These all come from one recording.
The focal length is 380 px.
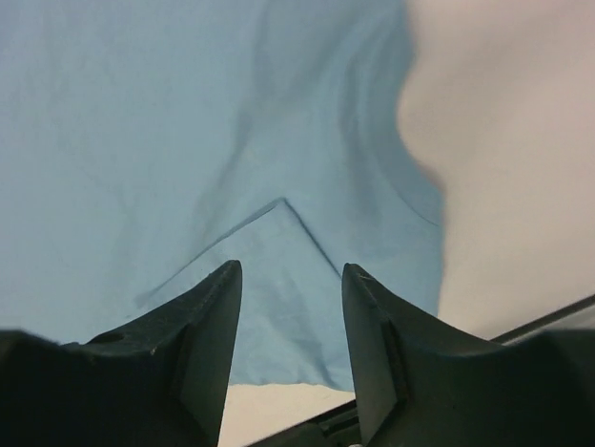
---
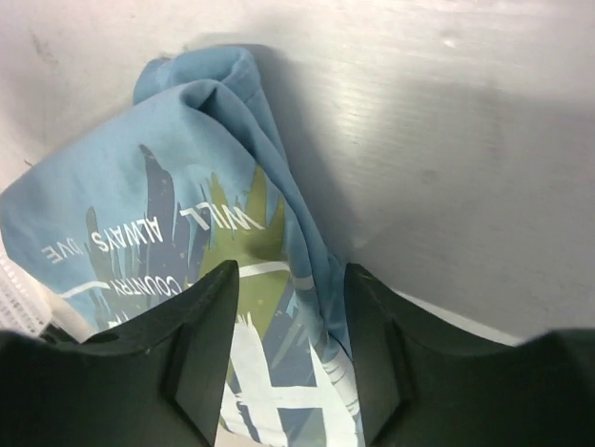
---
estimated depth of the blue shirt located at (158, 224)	16.3 cm
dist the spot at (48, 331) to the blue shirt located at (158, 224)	50.6 cm
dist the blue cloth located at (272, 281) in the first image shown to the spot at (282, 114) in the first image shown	13.2 cm
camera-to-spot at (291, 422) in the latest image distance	20.2 cm
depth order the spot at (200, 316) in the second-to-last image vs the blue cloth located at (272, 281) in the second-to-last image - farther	the blue cloth located at (272, 281) in the second-to-last image
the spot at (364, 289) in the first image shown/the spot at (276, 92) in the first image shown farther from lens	the spot at (276, 92) in the first image shown
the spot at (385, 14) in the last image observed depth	9.6 cm
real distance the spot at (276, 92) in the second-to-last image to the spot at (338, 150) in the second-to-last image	5.8 cm
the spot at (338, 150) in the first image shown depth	26.3 cm
